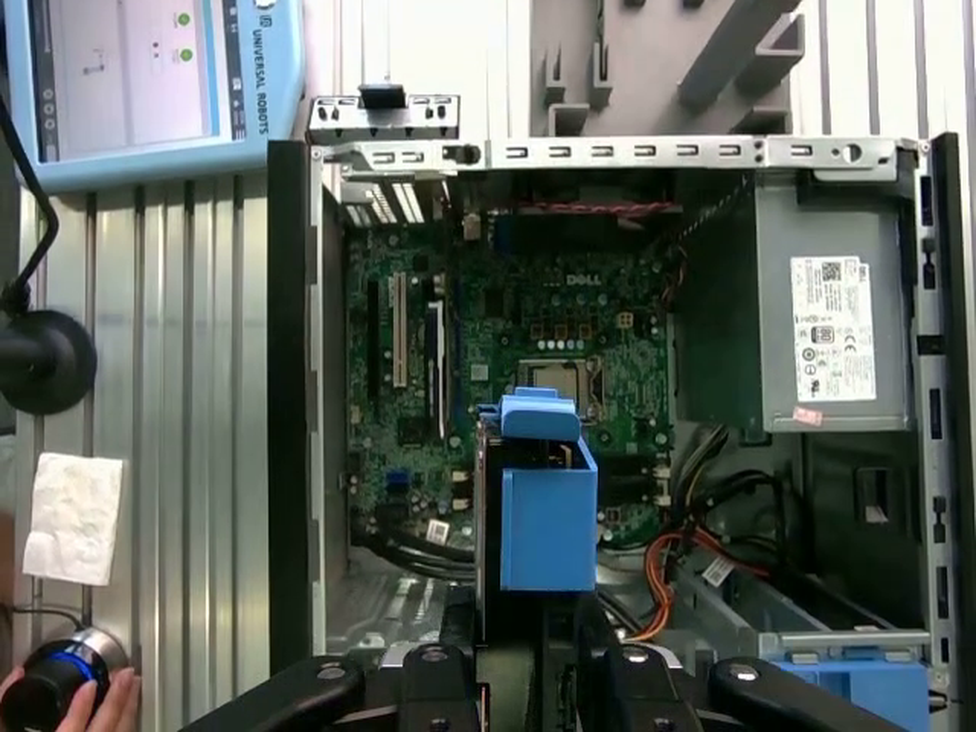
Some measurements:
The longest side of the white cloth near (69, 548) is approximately 9.6 cm.
